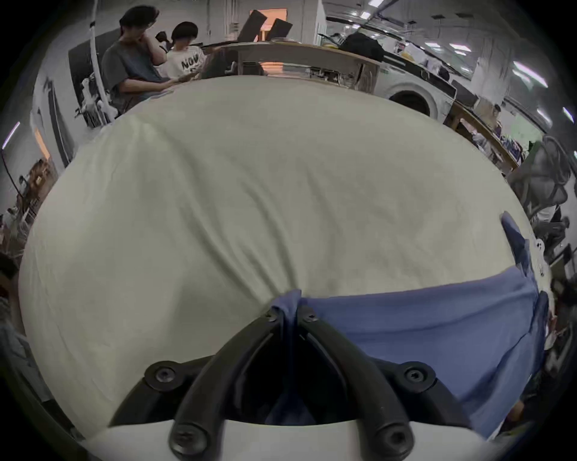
Identify whichever of pixel (327, 88) and pixel (203, 154) lies farther from the camera.
=> Pixel (327, 88).
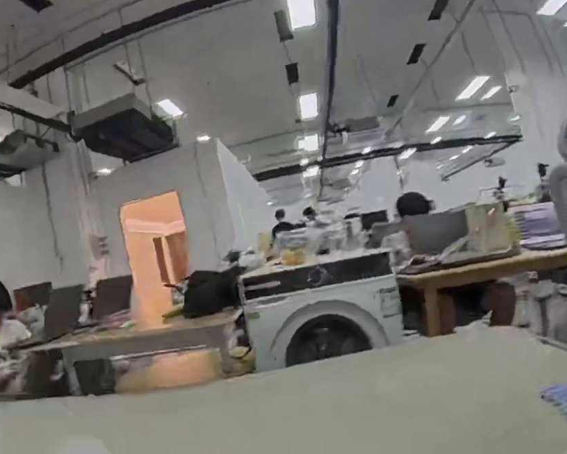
Identify whichever of pixel (32, 189) and pixel (210, 96) lies farther from the camera.
=> Pixel (210, 96).
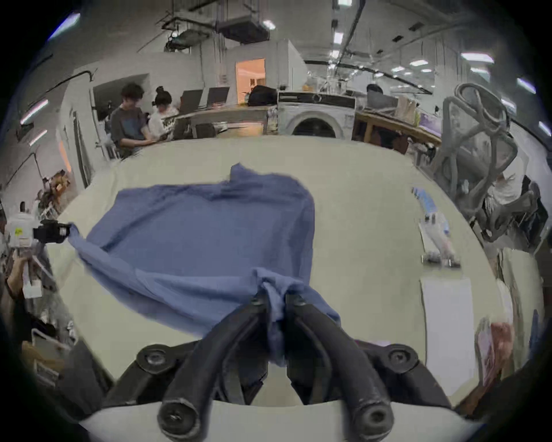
Identify whichever of pixel (406, 145) and pixel (155, 167) lies farther from the camera.
=> Pixel (406, 145).
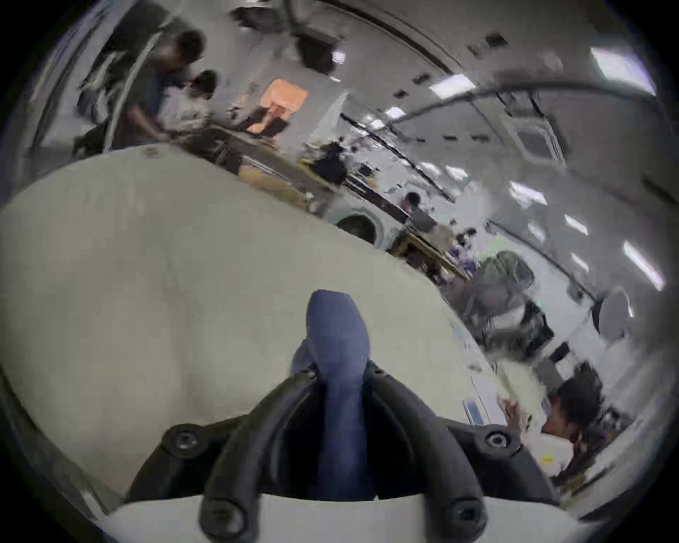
Identify whichever of pixel (451, 236) and pixel (429, 340) lies farther from the camera.
=> Pixel (451, 236).
